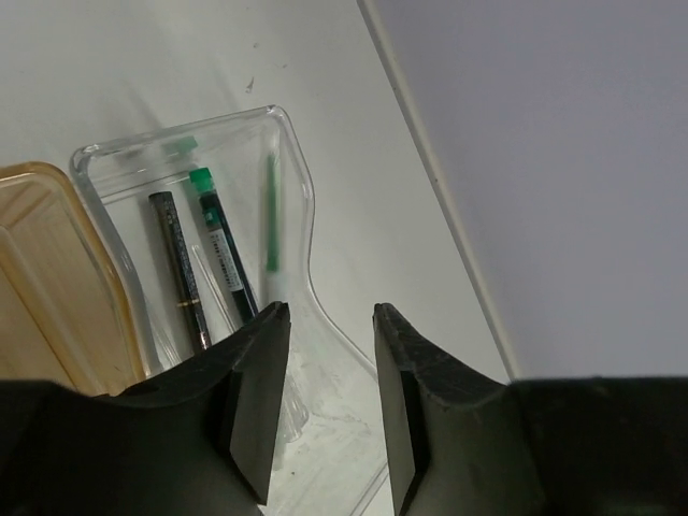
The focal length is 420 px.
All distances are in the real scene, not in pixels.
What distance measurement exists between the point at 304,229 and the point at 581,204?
0.229 metres

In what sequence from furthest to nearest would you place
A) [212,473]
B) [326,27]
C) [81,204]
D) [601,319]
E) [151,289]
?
[601,319] > [326,27] > [151,289] > [81,204] > [212,473]

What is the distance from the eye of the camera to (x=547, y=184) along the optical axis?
334 mm

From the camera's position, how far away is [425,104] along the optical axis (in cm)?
34.9

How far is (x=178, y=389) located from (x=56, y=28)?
6.36 inches

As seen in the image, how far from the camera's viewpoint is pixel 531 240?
36.8 centimetres

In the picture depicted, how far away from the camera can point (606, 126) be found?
291 millimetres

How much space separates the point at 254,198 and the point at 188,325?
72 mm

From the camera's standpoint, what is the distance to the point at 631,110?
27.9 centimetres

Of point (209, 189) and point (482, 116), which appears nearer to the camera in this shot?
point (209, 189)

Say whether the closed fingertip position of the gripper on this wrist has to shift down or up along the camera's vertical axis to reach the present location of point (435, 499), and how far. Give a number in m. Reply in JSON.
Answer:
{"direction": "down", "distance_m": 0.018}

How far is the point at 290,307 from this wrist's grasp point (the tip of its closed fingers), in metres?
0.082

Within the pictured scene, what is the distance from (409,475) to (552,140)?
31.3 centimetres

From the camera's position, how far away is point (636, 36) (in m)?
0.257

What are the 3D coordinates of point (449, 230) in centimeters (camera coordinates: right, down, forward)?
(9.1, -3.0, 37.4)

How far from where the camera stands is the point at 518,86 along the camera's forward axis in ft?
1.002

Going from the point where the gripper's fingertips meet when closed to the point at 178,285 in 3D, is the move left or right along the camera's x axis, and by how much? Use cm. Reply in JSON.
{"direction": "left", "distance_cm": 6.7}

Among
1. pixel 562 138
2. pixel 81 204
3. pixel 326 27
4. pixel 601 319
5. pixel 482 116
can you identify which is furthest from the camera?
pixel 601 319

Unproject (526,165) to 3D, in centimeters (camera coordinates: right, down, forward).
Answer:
(14.3, -7.9, 33.4)

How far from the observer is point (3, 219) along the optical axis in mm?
124

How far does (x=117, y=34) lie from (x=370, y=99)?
17.1 cm

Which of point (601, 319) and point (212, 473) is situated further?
point (601, 319)

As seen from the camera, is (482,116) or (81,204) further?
(482,116)

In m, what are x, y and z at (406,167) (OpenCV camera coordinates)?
(0.046, -0.075, 0.325)

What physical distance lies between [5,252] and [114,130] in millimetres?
63

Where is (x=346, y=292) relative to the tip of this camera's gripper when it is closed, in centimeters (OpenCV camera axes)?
(0.6, 0.2, 11.3)

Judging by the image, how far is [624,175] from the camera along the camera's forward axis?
0.994 ft
